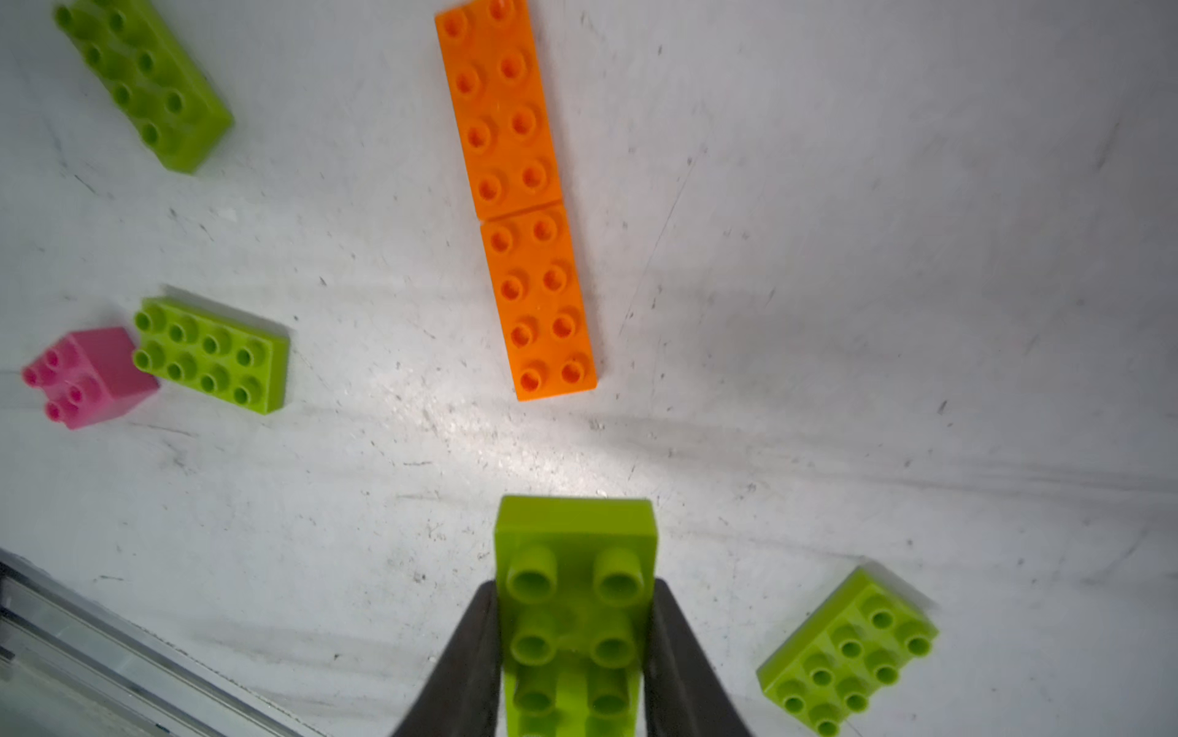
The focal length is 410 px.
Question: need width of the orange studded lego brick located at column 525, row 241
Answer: 31 mm

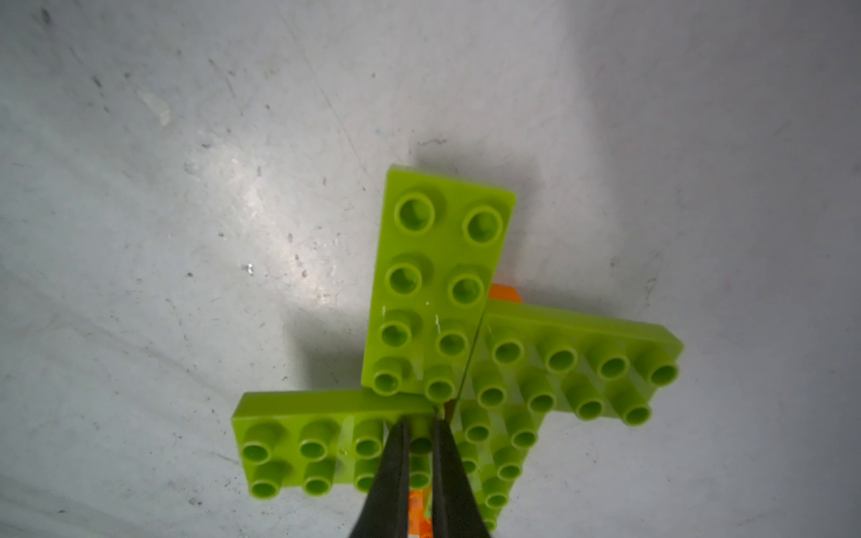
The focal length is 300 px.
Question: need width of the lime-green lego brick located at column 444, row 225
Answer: 29 mm

